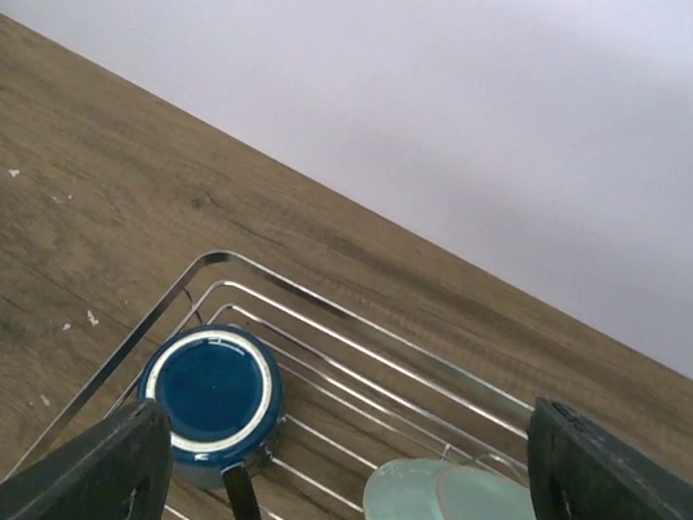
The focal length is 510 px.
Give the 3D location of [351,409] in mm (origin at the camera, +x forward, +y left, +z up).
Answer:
(405, -4, -120)

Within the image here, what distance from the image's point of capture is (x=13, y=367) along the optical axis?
1.265 ft

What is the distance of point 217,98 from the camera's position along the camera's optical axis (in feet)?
1.681

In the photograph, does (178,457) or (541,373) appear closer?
(178,457)

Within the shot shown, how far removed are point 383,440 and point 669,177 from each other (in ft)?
0.915

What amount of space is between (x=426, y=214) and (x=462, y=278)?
7.0 cm

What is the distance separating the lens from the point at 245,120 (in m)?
0.515

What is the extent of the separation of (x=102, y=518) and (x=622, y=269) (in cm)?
43.3

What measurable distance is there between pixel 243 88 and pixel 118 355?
0.269 m

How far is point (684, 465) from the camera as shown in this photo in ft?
1.375

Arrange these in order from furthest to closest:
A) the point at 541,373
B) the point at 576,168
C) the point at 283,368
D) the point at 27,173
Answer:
1. the point at 27,173
2. the point at 541,373
3. the point at 283,368
4. the point at 576,168

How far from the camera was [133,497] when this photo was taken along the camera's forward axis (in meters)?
0.080

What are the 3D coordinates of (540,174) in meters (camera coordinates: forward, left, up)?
(0.388, -0.150, 0.066)

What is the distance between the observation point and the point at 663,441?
427 millimetres

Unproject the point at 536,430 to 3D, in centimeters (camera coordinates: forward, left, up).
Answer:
(9.3, -3.5, -3.1)

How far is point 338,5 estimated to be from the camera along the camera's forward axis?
14.33 inches

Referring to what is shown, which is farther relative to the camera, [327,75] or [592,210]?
[327,75]

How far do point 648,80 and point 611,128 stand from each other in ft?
0.130

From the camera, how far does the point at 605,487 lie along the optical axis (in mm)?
69

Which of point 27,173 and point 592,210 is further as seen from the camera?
point 27,173

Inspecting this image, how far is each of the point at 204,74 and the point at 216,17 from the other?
0.073m

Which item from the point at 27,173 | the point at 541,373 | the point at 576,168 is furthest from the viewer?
the point at 27,173

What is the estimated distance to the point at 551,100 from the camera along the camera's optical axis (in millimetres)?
338
